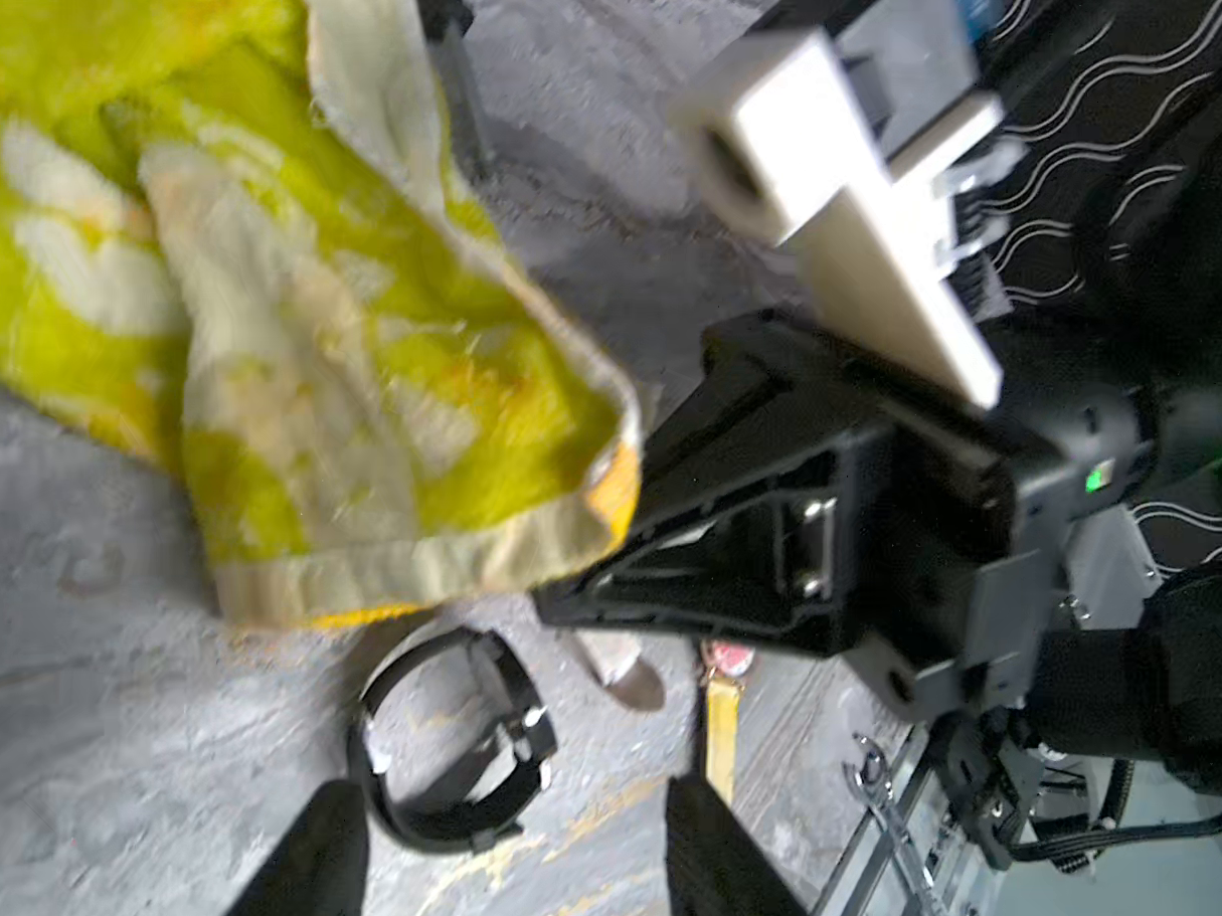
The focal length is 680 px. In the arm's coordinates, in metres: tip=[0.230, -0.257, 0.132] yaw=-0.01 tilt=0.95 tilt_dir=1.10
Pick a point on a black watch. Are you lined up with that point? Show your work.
Black watch: pixel (461, 829)
Where the gripper would land if lowered vertically: (299, 760)
Error right in the picture ≈ 0.042 m
Error up in the picture ≈ -0.018 m
Picture right, in the arm's axes = (cos(yaw), sin(yaw)) = (cos(-0.01), sin(-0.01)) = (1.000, -0.010)
Picture up, in the arm's axes = (-sin(yaw), cos(yaw)) = (0.010, 1.000)
Move = error right * picture right + error up * picture up = 0.042 * (1.000, -0.010) + (-0.018) * (0.010, 1.000) = (0.042, -0.018) m
New position = tip + move = (0.230, -0.257) + (0.042, -0.018) = (0.272, -0.275) m
Length of the move = sqrt(0.042^2 + (-0.018)^2) = 0.046 m
Lined up (within 0.02 m)? 0.046 >= 0.02, so no
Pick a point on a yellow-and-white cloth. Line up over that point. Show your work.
Yellow-and-white cloth: pixel (226, 266)
Where the gripper would land if lowered vertically: (299, 760)
Error right in the picture ≈ -0.042 m
Error up in the picture ≈ 0.120 m
Picture right, in the arm's axes = (cos(yaw), sin(yaw)) = (cos(-0.01), sin(-0.01)) = (1.000, -0.010)
Picture up, in the arm's axes = (-sin(yaw), cos(yaw)) = (0.010, 1.000)
Move = error right * picture right + error up * picture up = -0.042 * (1.000, -0.010) + 0.120 * (0.010, 1.000) = (-0.041, 0.120) m
New position = tip + move = (0.230, -0.257) + (-0.041, 0.120) = (0.189, -0.137) m
Length of the move = sqrt((-0.041)^2 + 0.120^2) = 0.127 m
Lined up already (within 0.02 m)? 0.127 >= 0.02, so no
